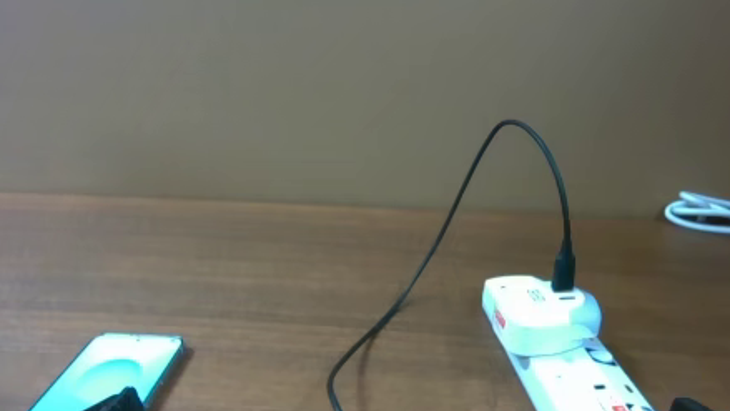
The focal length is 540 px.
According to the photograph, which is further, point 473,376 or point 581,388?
point 473,376

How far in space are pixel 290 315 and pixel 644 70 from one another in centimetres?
44.7

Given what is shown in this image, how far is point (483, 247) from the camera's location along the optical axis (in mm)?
551

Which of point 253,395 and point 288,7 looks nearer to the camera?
point 253,395

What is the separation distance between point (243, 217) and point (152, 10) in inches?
9.21

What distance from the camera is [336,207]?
0.642 m

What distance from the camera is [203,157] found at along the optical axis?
2.117ft

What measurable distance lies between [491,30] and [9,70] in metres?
0.526

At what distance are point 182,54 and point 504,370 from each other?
464mm

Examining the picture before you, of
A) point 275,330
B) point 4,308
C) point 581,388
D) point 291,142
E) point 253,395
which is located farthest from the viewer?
point 291,142

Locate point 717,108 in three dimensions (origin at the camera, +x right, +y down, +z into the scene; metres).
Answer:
(0.391, -0.107, 0.572)

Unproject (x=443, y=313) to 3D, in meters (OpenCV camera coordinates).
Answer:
(0.066, 0.090, 0.443)

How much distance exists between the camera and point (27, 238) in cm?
56.3

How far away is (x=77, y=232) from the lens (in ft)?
1.901

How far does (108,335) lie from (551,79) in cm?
48.5

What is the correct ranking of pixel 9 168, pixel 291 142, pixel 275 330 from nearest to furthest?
pixel 275 330, pixel 291 142, pixel 9 168

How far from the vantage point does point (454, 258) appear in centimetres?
52.8

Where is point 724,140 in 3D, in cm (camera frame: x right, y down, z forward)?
(40.9, -7.4, 58.5)

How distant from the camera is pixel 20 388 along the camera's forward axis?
36.5 cm

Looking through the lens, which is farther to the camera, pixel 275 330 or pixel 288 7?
pixel 288 7

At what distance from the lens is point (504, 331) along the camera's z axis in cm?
35.8

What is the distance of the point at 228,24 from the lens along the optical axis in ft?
1.911

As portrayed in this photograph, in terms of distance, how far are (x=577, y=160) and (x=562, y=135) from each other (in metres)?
0.036
